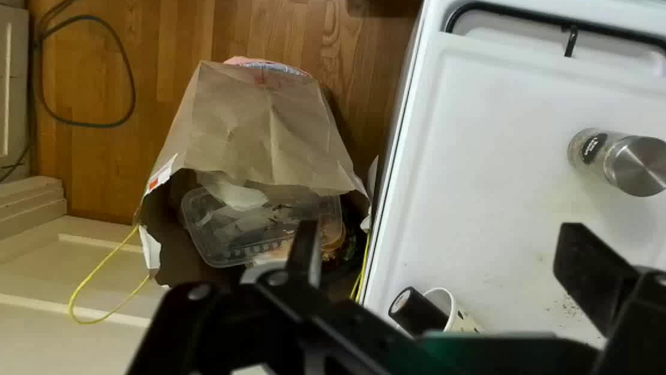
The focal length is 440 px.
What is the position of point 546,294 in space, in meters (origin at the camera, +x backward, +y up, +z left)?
(-0.447, -0.111, -0.221)

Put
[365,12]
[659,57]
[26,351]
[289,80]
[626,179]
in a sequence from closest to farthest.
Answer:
1. [626,179]
2. [659,57]
3. [289,80]
4. [26,351]
5. [365,12]

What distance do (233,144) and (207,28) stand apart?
3.529 ft

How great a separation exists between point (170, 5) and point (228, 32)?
8.90 inches

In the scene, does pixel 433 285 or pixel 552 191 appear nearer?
pixel 552 191

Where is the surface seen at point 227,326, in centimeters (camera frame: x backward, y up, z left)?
(-11.0, -3.4, 2.6)

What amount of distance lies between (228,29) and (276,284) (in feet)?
4.939

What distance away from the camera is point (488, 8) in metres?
0.410

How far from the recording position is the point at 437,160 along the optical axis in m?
0.435

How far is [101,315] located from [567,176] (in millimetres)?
1089

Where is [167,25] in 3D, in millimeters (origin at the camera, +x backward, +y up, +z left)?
(-1535, 553, 564)

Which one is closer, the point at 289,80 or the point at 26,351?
the point at 289,80

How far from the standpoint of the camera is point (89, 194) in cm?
175.4

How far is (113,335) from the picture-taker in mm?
1014

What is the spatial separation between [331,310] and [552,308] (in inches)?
17.07

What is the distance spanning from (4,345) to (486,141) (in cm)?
106.6

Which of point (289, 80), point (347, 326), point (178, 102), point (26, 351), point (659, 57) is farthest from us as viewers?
point (178, 102)

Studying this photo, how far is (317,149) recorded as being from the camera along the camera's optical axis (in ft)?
2.175

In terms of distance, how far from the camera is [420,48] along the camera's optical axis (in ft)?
1.387

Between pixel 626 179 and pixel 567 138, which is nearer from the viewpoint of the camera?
pixel 626 179

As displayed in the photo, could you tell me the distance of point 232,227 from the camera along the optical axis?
0.724 m

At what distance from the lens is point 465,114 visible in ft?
1.384

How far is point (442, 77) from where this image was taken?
0.419 m
